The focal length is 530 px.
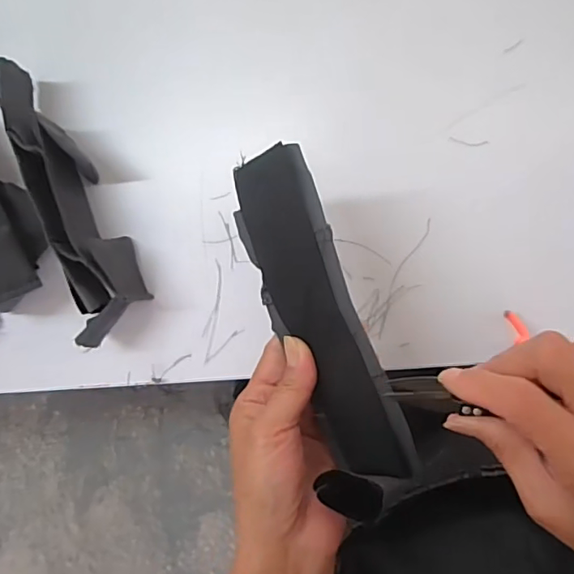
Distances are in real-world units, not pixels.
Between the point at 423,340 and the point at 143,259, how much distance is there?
8.38 inches

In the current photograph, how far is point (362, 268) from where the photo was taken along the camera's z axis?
368mm

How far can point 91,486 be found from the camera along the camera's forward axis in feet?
4.467

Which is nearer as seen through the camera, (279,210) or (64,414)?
(279,210)

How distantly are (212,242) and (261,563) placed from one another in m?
0.212

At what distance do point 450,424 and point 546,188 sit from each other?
7.19 inches

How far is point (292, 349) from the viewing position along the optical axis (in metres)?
0.282

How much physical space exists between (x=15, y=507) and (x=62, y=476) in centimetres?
17.3

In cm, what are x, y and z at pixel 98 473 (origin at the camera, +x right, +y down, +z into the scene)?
(-46.0, 45.7, 134.7)

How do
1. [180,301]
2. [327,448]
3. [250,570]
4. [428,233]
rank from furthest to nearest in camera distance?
[180,301], [428,233], [327,448], [250,570]

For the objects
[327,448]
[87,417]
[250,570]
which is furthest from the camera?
[87,417]

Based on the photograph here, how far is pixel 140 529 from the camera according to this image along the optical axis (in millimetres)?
1333

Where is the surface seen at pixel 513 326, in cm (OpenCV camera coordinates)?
(14.8, 2.6, 33.6)

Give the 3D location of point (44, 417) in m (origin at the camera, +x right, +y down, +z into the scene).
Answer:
(-0.603, 0.324, 1.377)

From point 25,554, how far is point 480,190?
1.570 m

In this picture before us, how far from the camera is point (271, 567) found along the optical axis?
260 millimetres

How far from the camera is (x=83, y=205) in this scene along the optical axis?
399 millimetres

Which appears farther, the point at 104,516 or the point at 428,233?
the point at 104,516

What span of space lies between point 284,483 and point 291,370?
5.5 centimetres

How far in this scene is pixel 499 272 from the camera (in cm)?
34.4

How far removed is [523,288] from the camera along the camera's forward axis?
0.340m

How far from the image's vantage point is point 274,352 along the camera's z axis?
11.79 inches
